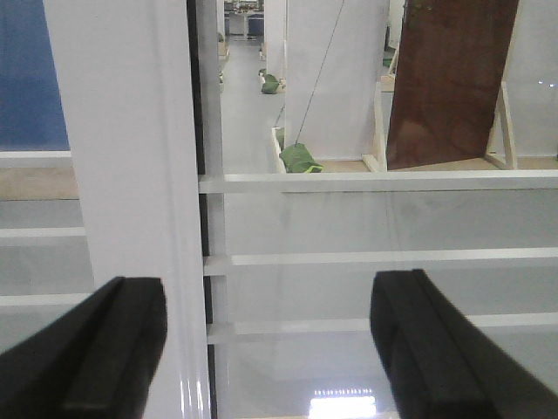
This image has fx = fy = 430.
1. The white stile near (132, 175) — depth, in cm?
28.9 centimetres
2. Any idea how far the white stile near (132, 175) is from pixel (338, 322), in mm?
207 millimetres
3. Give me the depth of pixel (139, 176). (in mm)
289 millimetres
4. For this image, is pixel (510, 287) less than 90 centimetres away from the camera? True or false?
true
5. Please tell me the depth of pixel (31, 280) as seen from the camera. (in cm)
34.2 centimetres
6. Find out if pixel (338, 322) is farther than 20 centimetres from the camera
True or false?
true
